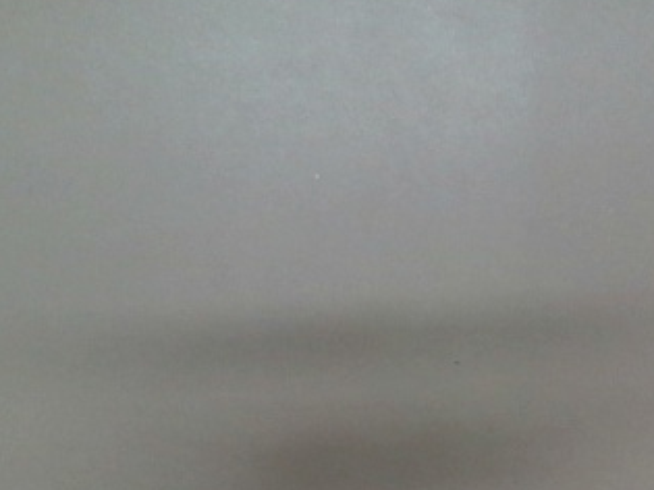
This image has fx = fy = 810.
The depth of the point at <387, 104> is 52.9 centimetres.
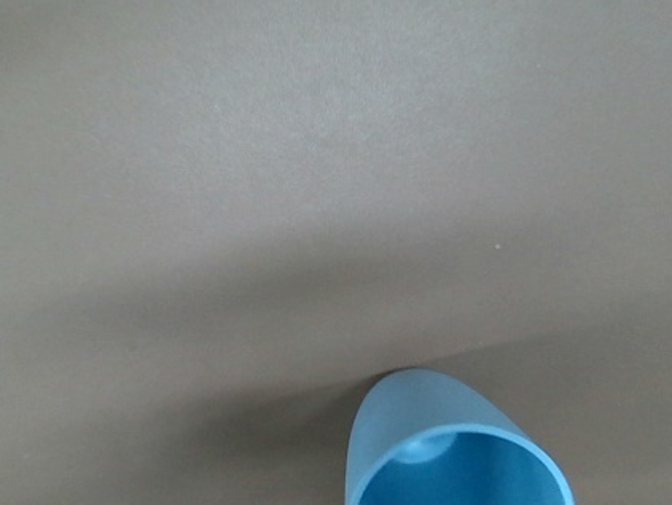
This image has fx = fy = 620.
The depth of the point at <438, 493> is 29.3 centimetres.
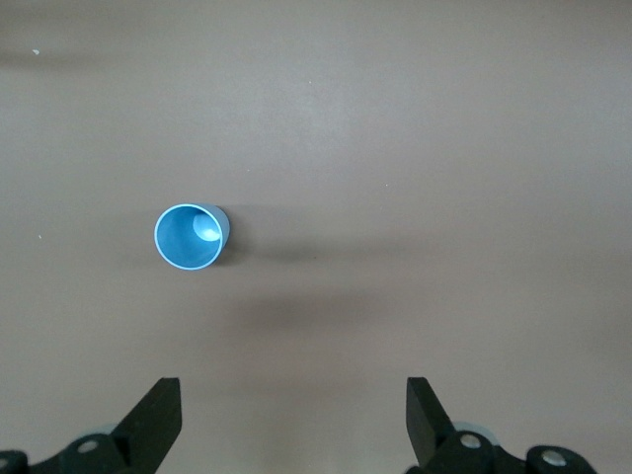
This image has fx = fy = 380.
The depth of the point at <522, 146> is 53.9 centimetres.
